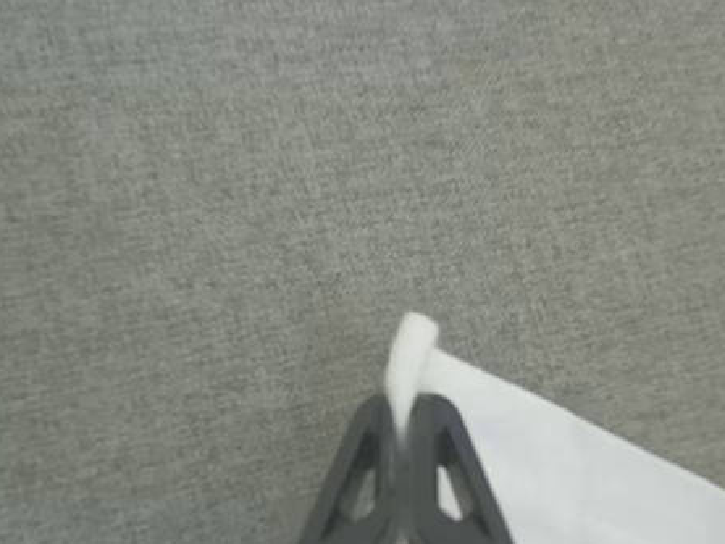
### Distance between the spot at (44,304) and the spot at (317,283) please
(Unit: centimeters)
Looks like 4.1 cm.

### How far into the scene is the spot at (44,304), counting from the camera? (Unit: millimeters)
Depth: 121 mm.

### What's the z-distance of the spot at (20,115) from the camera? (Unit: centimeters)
I'd say 12.9 cm.

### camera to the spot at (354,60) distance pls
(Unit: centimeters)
14.0 cm.

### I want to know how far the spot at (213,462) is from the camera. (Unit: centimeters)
Looks like 11.8 cm.

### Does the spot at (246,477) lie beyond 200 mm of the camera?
No

